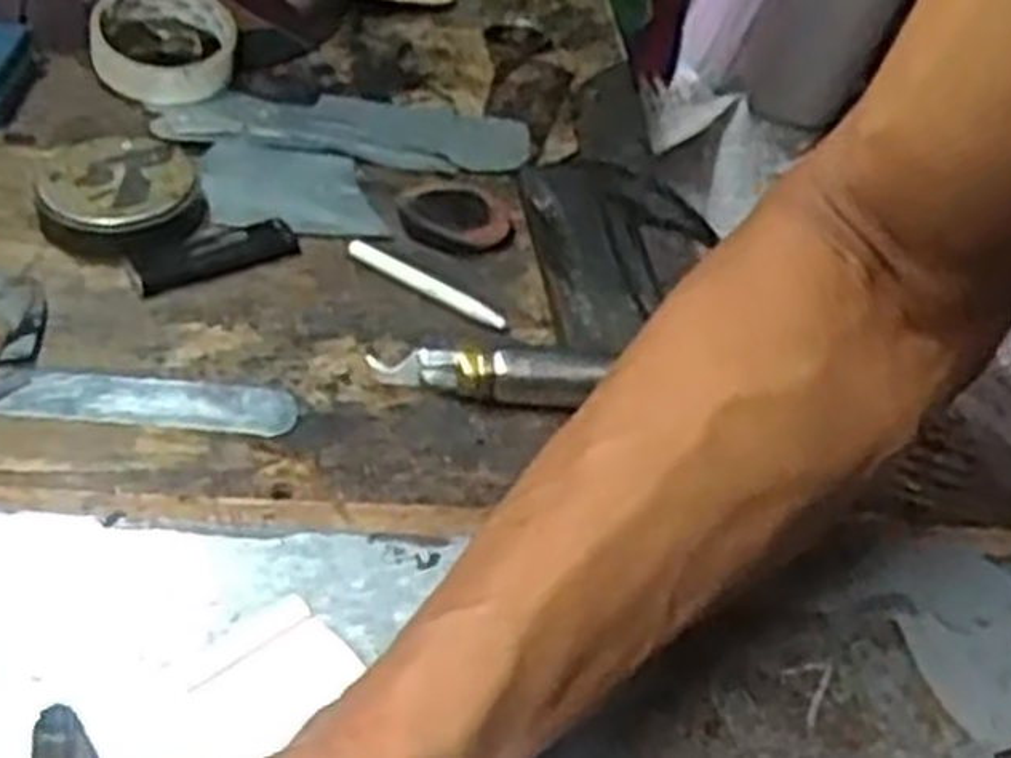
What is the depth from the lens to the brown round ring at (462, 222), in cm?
62.5
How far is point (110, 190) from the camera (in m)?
0.592
